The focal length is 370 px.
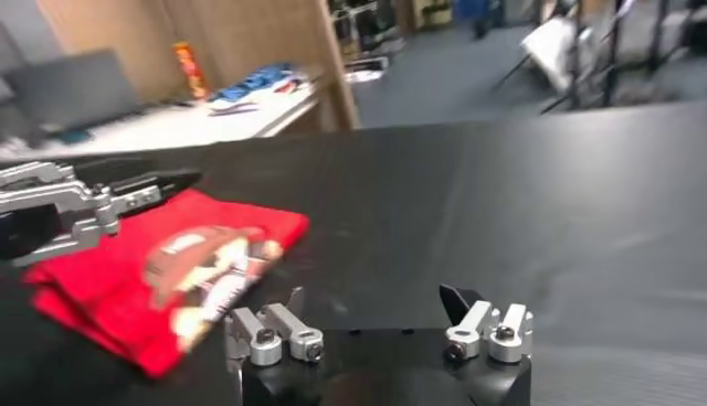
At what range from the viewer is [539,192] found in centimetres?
38.1

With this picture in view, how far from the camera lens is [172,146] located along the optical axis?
909 millimetres

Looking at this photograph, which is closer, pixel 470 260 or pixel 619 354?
pixel 619 354

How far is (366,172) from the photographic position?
515 mm

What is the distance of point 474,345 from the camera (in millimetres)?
148

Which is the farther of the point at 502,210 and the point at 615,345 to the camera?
the point at 502,210

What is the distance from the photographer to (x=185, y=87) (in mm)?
1907

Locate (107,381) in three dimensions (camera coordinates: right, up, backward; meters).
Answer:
(-0.209, -0.145, -0.303)

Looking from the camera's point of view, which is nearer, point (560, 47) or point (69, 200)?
point (69, 200)

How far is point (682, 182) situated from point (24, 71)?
180.7cm

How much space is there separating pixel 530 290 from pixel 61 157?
1288 millimetres

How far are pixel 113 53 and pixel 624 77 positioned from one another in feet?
10.440

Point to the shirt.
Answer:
(144, 276)

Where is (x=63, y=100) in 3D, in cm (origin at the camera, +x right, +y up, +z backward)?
(-110.4, 41.0, -135.9)

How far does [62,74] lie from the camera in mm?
1323

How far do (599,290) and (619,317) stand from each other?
0.081ft

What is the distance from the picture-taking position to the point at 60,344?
1.172ft

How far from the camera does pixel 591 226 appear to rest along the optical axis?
1.054ft
